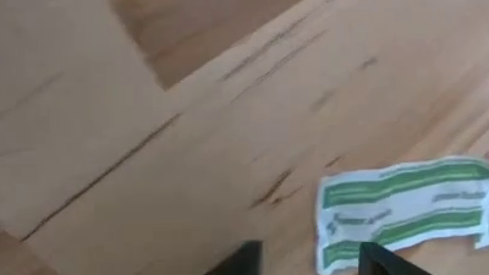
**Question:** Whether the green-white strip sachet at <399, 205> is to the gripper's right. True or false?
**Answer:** True.

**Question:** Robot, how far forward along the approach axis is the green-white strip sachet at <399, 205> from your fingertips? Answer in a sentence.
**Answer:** For the fingertips to be even with the green-white strip sachet at <399, 205>, the arm must advance 1.6 centimetres.

